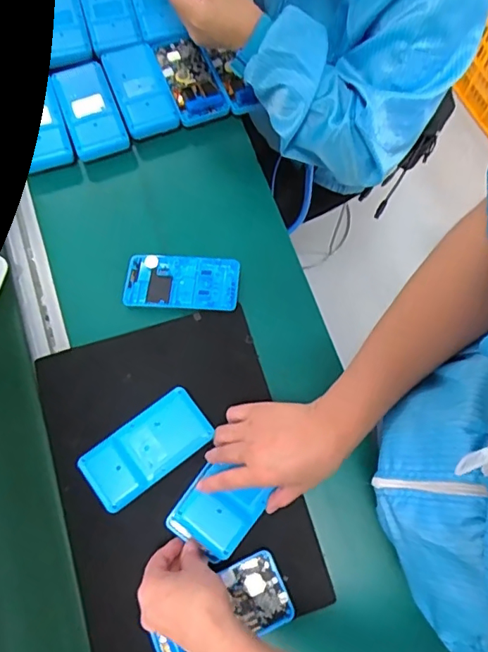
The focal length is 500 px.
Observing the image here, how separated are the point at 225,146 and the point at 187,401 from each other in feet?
1.179

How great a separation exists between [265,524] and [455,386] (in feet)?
0.864

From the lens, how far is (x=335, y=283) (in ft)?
4.928

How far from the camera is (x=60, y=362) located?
58.5cm

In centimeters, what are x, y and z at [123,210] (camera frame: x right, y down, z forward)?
(-15.9, -15.2, 66.6)

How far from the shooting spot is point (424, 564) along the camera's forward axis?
1.242ft

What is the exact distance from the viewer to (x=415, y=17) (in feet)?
1.774

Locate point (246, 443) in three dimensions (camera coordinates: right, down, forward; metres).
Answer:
(0.002, 0.111, 0.470)

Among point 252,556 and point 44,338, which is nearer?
point 252,556

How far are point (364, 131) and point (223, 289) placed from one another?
0.247 meters

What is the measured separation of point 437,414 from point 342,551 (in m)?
0.235

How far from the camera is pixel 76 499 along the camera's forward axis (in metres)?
0.539

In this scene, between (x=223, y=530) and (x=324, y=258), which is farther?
(x=324, y=258)

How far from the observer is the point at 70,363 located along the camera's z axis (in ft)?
1.924

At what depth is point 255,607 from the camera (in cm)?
49.9

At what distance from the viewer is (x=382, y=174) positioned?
2.079ft

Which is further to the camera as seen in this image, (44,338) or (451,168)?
(451,168)

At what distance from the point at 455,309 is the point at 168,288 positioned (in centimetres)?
33.6

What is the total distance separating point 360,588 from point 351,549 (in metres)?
0.039

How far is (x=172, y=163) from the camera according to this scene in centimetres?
68.3

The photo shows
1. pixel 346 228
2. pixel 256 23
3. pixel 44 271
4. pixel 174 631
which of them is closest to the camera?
pixel 174 631

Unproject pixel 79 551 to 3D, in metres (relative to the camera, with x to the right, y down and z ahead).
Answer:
(-0.173, 0.237, 0.524)

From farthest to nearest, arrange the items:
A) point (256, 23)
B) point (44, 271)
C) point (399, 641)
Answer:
point (44, 271) → point (256, 23) → point (399, 641)
